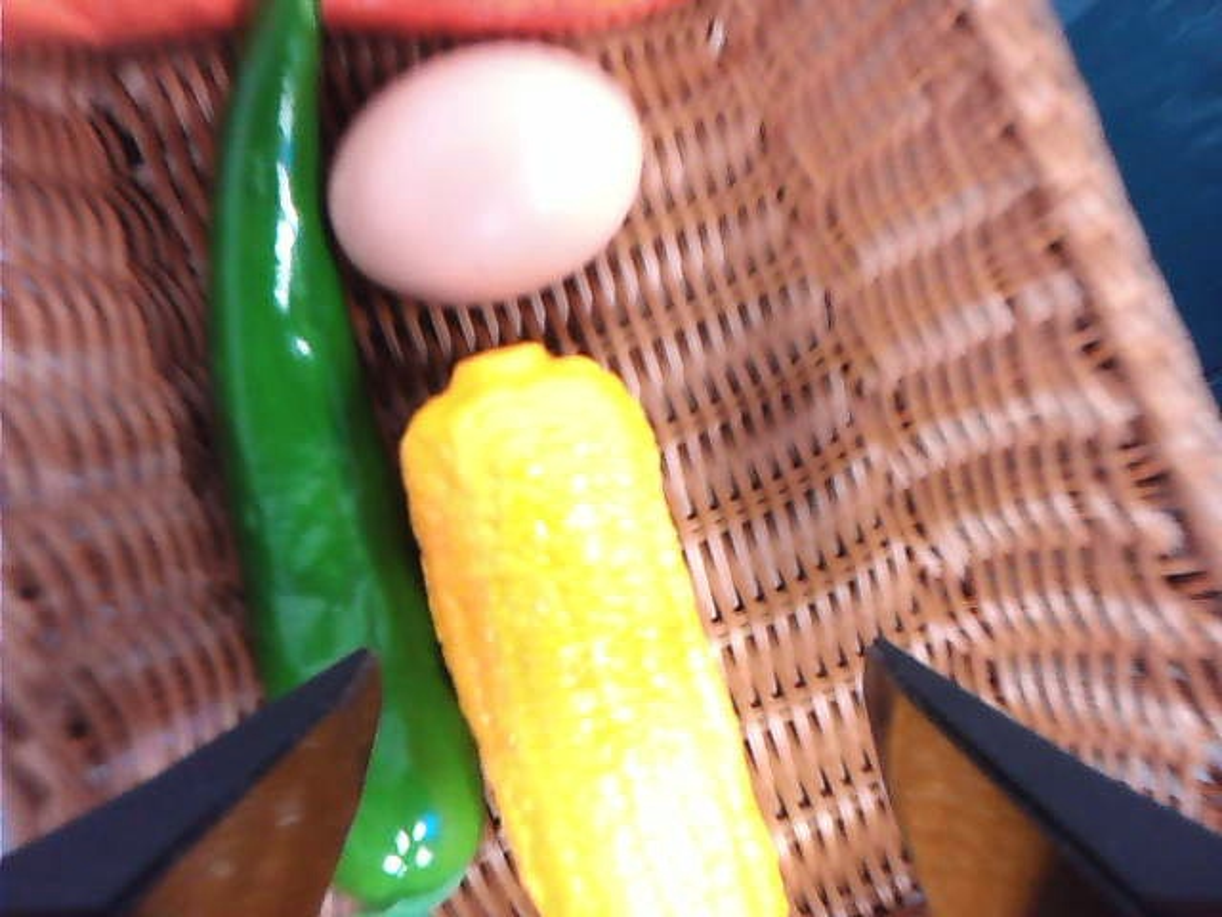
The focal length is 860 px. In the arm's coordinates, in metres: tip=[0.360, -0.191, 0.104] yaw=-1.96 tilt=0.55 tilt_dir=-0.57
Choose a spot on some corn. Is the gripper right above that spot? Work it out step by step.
Corn: at (573, 669)
Spot straight below the gripper: (618, 661)
Gap right in the picture ≈ -0.007 m
Gap up in the picture ≈ -0.001 m
Picture right, in the arm's axes = (cos(yaw), sin(yaw)) = (cos(-1.96), sin(-1.96)) = (-0.379, -0.925)
Picture up, in the arm's axes = (-sin(yaw), cos(yaw)) = (0.925, -0.379)
Move = gap right × picture right + gap up × picture up = -0.007 × (-0.379, -0.925) + (-0.001) × (0.925, -0.379) = (0.002, 0.007) m
New position = tip + move = (0.360, -0.191) + (0.002, 0.007) = (0.362, -0.184) m
Length of the move = √(0.002² + 0.007²) = 0.007 m
Lined up (within 0.02 m)? 0.007 < 0.02, so yes
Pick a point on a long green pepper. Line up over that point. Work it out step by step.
Long green pepper: at (287, 440)
Spot straight below the gripper: (618, 661)
Gap right in the picture ≈ -0.058 m
Gap up in the picture ≈ 0.040 m
Picture right, in the arm's axes = (cos(yaw), sin(yaw)) = (cos(-1.96), sin(-1.96)) = (-0.379, -0.925)
Picture up, in the arm's axes = (-sin(yaw), cos(yaw)) = (0.925, -0.379)
Move = gap right × picture right + gap up × picture up = -0.058 × (-0.379, -0.925) + 0.040 × (0.925, -0.379) = (0.059, 0.038) m
New position = tip + move = (0.360, -0.191) + (0.059, 0.038) = (0.419, -0.153) m
Length of the move = √(0.059² + 0.038²) = 0.070 m
Lined up already (within 0.02 m)? 0.070 ≥ 0.02, so no
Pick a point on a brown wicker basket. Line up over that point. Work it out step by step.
Brown wicker basket: at (917, 476)
Spot straight below the gripper: (618, 661)
Gap right in the picture ≈ 0.074 m
Gap up in the picture ≈ 0.039 m
Picture right, in the arm's axes = (cos(yaw), sin(yaw)) = (cos(-1.96), sin(-1.96)) = (-0.379, -0.925)
Picture up, in the arm's axes = (-sin(yaw), cos(yaw)) = (0.925, -0.379)
Move = gap right × picture right + gap up × picture up = 0.074 × (-0.379, -0.925) + 0.039 × (0.925, -0.379) = (0.008, -0.083) m
New position = tip + move = (0.360, -0.191) + (0.008, -0.083) = (0.368, -0.274) m
Length of the move = √(0.008² + (-0.083)²) = 0.083 m
Lined up already (within 0.02 m)? 0.083 ≥ 0.02, so no
